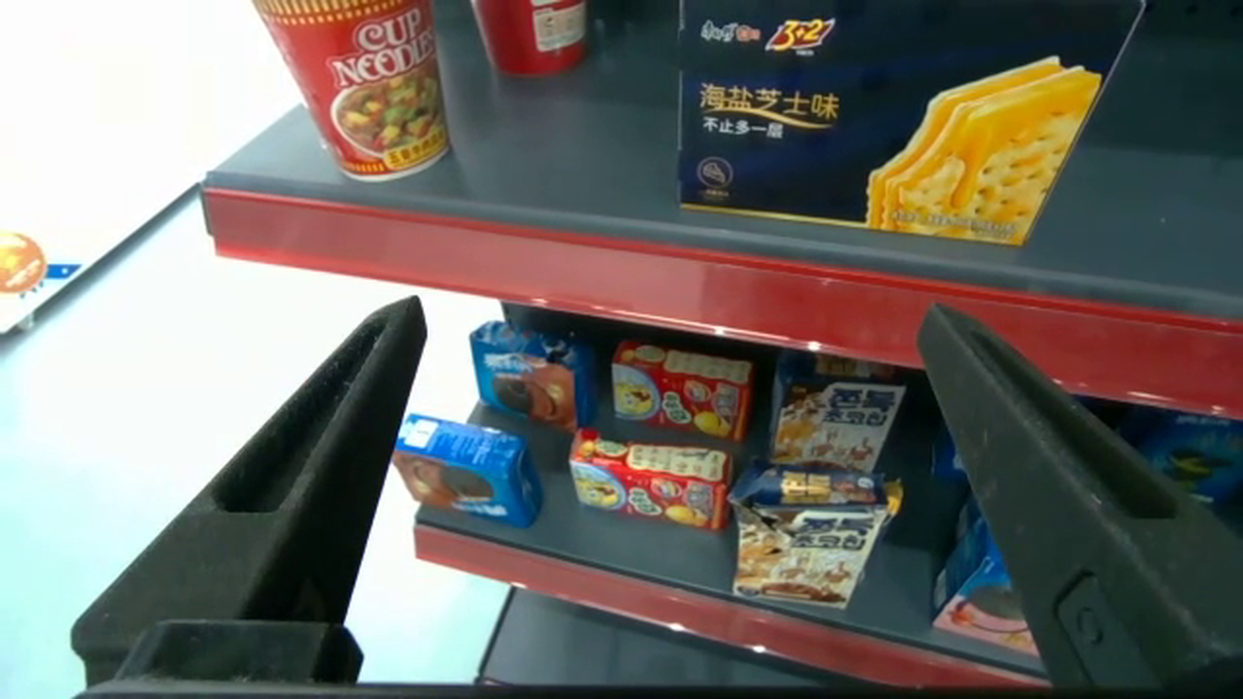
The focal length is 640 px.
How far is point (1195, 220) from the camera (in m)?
0.289
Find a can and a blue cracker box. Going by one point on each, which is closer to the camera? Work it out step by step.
Can: pixel (356, 45), depth ≈ 30.2 cm
Blue cracker box: pixel (463, 463), depth ≈ 59.9 cm
Comparison: 30.2 < 59.9
Closer: can
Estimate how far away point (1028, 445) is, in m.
0.096
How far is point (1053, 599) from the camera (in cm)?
9.1
